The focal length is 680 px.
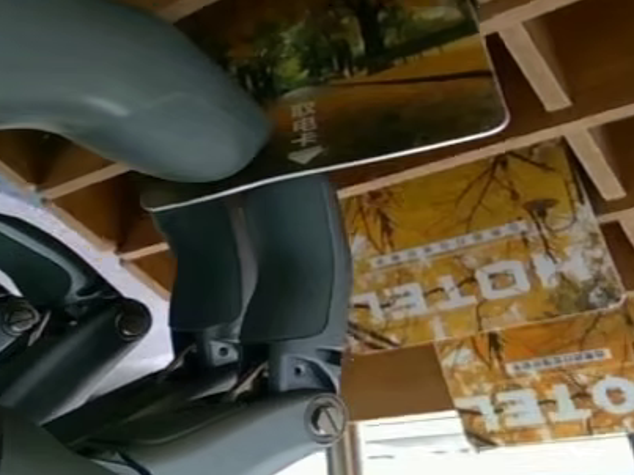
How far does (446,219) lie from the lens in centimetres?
15.3

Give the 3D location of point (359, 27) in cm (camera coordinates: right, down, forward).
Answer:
(0.7, -3.6, 12.2)

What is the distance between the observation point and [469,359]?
18.5cm

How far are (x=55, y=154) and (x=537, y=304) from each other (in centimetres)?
10.9

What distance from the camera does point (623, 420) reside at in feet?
0.56

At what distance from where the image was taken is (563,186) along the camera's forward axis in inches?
5.68

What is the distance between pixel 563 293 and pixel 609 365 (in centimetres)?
4.2

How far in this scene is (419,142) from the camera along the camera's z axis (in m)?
0.12

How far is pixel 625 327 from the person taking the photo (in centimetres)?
17.3

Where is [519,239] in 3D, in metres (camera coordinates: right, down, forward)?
(0.041, 0.001, 0.147)

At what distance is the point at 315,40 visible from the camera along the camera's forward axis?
0.12m

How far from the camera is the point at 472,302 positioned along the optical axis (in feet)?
0.49

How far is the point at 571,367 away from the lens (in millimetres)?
177

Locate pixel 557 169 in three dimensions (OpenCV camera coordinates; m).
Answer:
(0.047, -0.013, 0.145)
